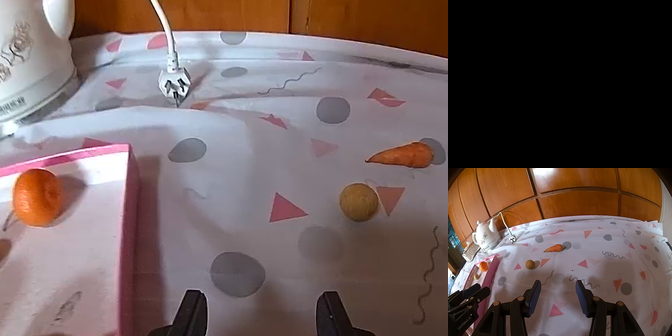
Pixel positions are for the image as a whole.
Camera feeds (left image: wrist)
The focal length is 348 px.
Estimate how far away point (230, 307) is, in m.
0.180
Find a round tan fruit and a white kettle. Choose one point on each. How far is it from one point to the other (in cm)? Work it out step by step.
Round tan fruit: pixel (358, 201), depth ≈ 21.8 cm
White kettle: pixel (6, 63), depth ≈ 26.2 cm
Gap in the image plane ≈ 35.2 cm
Depth gap = 26.2 − 21.8 = 4.4 cm
Total distance = √(gap in the image plane² + depth gap²) = √(35.2² + 4.4²) = 35.5 cm
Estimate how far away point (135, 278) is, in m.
0.189
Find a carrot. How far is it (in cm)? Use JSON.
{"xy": [402, 155], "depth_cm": 26.8}
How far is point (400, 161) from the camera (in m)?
0.270
